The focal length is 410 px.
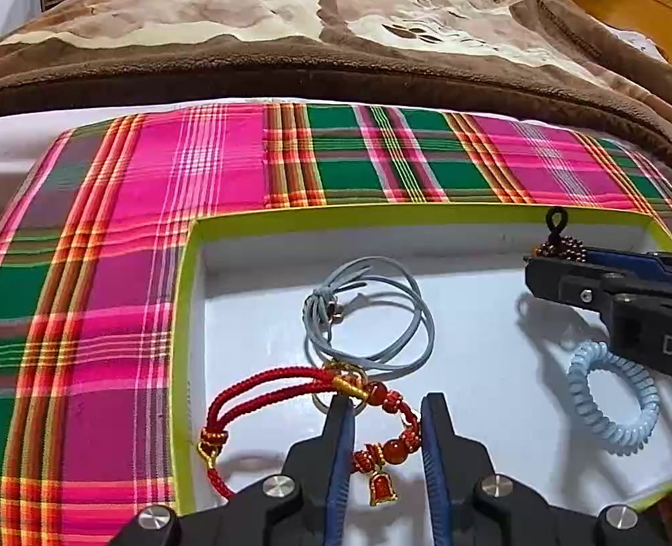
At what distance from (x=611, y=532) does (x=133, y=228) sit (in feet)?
0.758

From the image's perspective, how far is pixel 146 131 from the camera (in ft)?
0.874

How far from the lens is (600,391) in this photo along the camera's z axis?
15.6cm

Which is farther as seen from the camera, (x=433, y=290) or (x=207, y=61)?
(x=207, y=61)

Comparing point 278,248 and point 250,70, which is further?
point 250,70

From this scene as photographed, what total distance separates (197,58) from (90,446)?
0.399 metres

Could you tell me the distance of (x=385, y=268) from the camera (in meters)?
0.193

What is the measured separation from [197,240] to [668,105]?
0.928m

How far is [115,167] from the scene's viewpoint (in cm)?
23.8

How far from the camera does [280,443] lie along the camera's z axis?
13.6cm

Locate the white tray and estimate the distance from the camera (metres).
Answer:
(258, 349), 0.162 metres

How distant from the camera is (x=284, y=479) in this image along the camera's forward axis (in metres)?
0.076

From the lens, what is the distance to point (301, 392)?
4.96 inches

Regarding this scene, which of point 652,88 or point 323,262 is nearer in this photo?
point 323,262

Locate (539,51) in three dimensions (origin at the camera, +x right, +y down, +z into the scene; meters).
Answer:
(0.481, -0.562, 0.826)

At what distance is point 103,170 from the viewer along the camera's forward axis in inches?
9.28

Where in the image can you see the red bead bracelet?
(318, 416)

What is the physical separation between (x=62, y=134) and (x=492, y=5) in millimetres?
1459

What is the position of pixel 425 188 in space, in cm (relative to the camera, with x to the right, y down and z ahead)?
(5.5, -5.3, 24.9)
